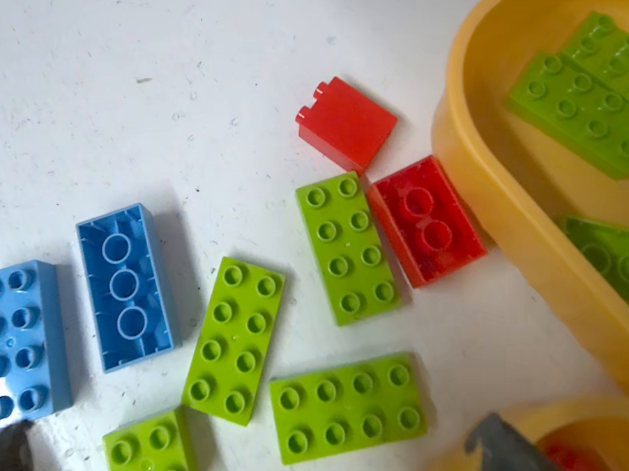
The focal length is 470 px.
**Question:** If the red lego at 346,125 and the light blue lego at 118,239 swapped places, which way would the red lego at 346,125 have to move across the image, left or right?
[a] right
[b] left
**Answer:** [b]

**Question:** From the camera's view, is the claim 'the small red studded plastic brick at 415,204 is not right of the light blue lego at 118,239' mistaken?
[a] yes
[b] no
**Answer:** [a]

